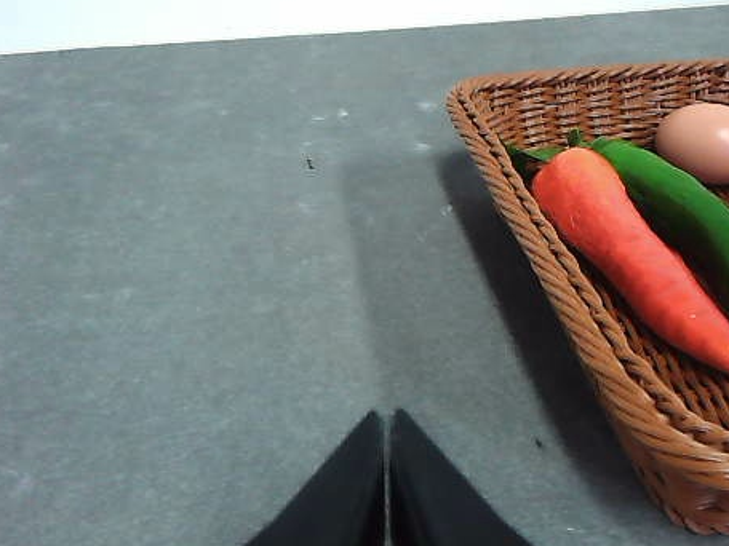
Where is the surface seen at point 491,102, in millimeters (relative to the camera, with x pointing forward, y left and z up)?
(414, -73, 98)

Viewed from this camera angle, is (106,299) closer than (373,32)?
Yes

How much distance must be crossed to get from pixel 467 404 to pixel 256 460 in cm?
8.6

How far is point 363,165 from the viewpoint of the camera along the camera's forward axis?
47.6 centimetres

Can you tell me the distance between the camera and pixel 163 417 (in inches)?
11.73

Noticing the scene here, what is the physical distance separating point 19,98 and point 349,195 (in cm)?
33.1

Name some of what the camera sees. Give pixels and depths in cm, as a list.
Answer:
- basket (584,336): 23.1 cm
- green pepper (704,225): 32.7 cm
- peach-coloured egg-shaped fruit (712,141): 38.5 cm
- red carrot (632,257): 30.4 cm

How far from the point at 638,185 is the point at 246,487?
0.236m

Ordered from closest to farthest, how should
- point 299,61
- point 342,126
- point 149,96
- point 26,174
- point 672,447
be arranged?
point 672,447 < point 26,174 < point 342,126 < point 149,96 < point 299,61

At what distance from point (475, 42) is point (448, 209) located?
1.044 feet

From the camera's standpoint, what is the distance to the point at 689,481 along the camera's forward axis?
0.192m

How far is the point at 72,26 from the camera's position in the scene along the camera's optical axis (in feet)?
2.226

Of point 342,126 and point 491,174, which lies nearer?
point 491,174

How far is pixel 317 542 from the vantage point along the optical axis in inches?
3.22

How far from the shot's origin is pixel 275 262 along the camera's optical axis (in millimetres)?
386

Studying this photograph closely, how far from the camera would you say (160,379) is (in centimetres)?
31.7

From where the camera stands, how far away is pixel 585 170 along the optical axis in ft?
1.123

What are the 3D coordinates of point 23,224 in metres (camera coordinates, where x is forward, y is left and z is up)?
(0.432, 0.199, 0.029)
